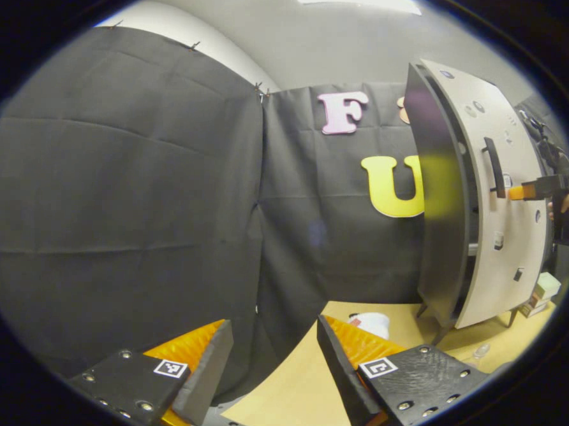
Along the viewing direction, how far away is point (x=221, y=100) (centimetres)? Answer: 87.9 centimetres
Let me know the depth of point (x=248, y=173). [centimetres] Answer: 102.5 centimetres
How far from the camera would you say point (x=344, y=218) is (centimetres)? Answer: 93.5 centimetres
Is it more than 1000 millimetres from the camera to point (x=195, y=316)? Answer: nope
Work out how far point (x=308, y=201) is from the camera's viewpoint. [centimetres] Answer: 100.8 centimetres
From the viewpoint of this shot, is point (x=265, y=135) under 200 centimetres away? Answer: yep
